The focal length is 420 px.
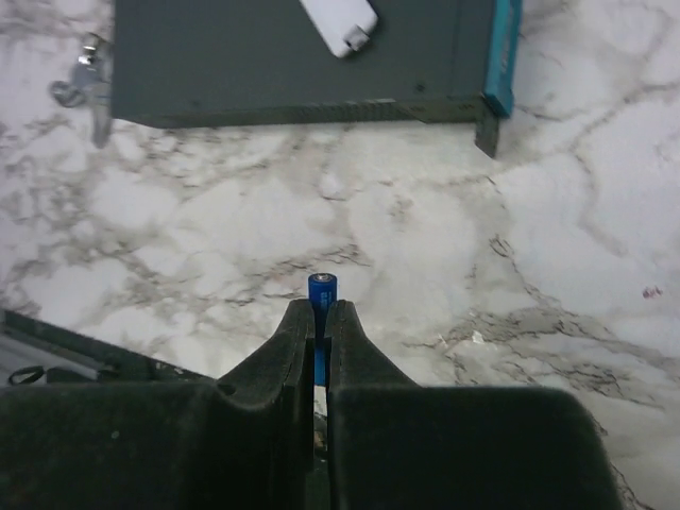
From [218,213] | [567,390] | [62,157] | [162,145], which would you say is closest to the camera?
[567,390]

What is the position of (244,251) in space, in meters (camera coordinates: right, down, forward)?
(-0.074, -0.004, 0.315)

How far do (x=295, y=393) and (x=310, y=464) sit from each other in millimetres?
22

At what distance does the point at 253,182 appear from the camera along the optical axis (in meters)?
0.308

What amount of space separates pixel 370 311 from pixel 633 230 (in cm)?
14.5

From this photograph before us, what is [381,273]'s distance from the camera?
25.8 centimetres

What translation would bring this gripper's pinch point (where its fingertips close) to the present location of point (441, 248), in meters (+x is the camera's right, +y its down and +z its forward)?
(0.062, -0.025, 0.089)

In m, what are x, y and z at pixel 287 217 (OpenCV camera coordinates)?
(-0.039, -0.028, 0.293)

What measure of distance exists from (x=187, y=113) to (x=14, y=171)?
14.77 inches

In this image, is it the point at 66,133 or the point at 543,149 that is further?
the point at 66,133

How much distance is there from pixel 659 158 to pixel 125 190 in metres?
0.402

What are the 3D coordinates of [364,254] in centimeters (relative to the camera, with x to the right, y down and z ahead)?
(1.4, -0.2, 26.3)

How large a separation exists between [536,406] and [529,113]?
0.697 feet

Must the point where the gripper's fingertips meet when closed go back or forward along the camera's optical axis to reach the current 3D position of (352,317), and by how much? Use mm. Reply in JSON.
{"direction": "back", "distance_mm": 26}

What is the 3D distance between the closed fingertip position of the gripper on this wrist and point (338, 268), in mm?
125

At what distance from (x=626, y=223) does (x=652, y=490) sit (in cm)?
12.4

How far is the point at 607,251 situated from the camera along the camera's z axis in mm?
196

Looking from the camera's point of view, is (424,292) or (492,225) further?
(424,292)

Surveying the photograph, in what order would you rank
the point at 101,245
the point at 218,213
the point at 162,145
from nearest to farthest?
the point at 218,213
the point at 162,145
the point at 101,245

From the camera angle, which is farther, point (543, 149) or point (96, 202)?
point (96, 202)

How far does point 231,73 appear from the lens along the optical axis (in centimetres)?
25.5

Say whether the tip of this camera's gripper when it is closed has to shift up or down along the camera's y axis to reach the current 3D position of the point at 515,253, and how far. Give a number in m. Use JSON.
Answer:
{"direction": "up", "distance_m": 0.022}

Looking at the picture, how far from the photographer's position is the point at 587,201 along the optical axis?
200 millimetres

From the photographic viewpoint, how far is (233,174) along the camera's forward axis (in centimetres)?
31.7

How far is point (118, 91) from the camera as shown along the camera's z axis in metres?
0.313

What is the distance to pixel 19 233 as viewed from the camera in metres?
0.507

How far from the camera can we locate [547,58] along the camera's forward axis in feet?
0.673
